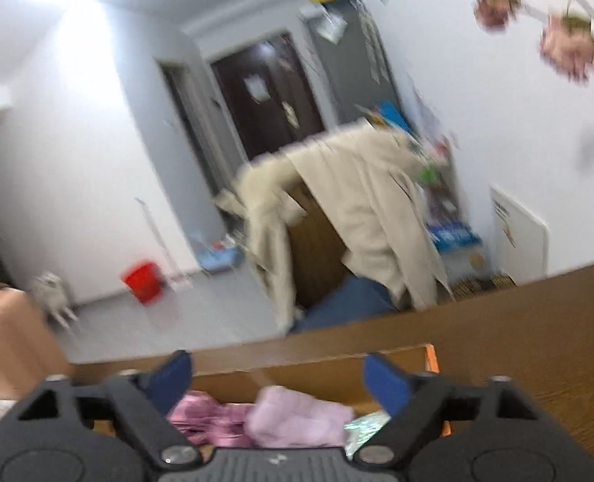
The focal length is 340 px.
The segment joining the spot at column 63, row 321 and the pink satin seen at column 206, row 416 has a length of 3.60 metres.
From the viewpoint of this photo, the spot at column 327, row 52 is 2.37 metres away.
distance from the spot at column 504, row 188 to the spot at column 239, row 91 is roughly 3.94 metres
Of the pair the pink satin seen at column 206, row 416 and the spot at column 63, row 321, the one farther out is the spot at column 63, row 321.
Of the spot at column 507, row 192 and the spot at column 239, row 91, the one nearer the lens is the spot at column 507, row 192.
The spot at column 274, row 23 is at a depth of 3.71 metres.
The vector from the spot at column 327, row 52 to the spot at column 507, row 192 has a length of 1.97 metres.
